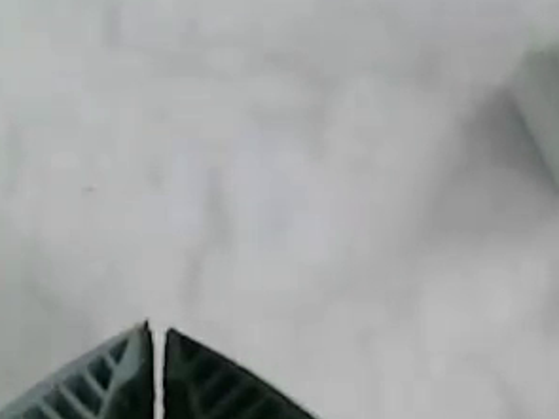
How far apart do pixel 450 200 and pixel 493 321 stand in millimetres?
26

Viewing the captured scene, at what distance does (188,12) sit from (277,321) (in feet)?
0.239

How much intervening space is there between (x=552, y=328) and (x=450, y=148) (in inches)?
1.60

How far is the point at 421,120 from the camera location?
0.601ft

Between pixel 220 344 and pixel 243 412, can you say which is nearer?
pixel 243 412

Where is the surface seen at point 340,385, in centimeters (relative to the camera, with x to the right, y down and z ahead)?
(1.2, 3.5, 17.2)

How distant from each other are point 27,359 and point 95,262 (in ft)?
0.081

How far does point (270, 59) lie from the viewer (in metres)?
0.189

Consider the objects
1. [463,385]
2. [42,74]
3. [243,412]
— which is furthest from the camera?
[42,74]

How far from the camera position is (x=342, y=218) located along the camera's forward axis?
18.0 centimetres

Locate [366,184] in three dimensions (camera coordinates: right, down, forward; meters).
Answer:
(0.018, -0.005, 0.181)

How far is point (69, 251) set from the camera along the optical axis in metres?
0.182

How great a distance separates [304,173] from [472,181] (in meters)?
0.034

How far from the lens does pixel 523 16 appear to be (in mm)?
187

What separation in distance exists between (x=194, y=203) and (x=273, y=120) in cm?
2.5

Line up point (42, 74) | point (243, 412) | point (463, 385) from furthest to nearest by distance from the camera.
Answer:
point (42, 74)
point (463, 385)
point (243, 412)

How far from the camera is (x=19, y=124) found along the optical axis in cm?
19.0

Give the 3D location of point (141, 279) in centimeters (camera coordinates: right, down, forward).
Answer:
(-2.9, 1.5, 18.0)

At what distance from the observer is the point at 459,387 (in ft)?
0.559

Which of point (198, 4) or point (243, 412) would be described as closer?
point (243, 412)

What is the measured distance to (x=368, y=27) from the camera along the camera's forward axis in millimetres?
189

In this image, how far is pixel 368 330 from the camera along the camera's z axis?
17.4 centimetres
